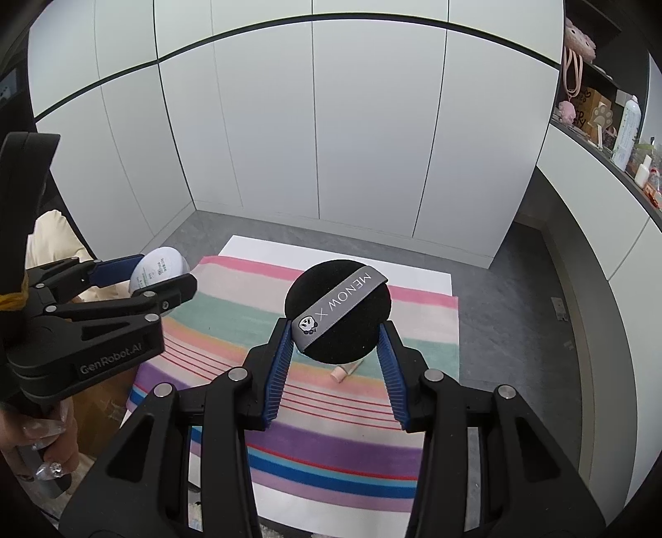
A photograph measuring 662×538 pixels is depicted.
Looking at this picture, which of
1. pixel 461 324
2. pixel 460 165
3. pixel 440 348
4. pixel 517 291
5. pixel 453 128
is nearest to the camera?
pixel 440 348

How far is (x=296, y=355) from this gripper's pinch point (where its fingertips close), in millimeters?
321

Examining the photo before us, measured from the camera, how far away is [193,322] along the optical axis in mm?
456

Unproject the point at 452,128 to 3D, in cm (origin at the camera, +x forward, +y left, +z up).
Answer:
(77.3, -44.5, 49.2)

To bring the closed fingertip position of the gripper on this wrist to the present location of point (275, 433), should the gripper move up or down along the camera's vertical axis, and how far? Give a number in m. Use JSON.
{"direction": "down", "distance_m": 0.227}

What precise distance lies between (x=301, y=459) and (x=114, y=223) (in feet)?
4.42

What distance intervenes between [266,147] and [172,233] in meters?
0.85

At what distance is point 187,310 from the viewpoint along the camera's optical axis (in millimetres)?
468

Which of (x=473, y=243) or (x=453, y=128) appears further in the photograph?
(x=473, y=243)

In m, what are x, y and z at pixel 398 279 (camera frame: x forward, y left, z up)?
(0.535, -0.142, -0.037)

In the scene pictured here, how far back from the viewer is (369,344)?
0.12 metres

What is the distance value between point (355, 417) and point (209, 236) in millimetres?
1308

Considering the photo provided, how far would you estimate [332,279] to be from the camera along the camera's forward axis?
0.410 ft

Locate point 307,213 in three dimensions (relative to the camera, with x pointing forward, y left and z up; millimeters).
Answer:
(1298, 128, 247)

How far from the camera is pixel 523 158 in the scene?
727 mm

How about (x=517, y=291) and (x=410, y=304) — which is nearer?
(x=410, y=304)

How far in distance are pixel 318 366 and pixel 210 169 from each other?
1301 mm

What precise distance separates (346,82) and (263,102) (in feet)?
1.23

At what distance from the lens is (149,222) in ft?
3.89

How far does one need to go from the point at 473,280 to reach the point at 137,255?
1.27 m

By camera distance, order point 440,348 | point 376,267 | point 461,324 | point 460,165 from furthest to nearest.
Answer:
point 461,324 > point 460,165 > point 376,267 > point 440,348

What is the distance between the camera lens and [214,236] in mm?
1350

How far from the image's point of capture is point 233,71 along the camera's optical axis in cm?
82.8

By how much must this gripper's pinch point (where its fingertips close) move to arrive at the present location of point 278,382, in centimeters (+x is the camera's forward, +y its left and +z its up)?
(-4.6, 2.0, -0.7)

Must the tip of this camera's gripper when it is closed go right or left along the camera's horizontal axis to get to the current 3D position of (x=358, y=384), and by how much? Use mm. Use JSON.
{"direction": "right", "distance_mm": 43}

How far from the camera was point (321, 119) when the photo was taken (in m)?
0.92

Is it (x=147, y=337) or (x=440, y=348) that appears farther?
(x=440, y=348)
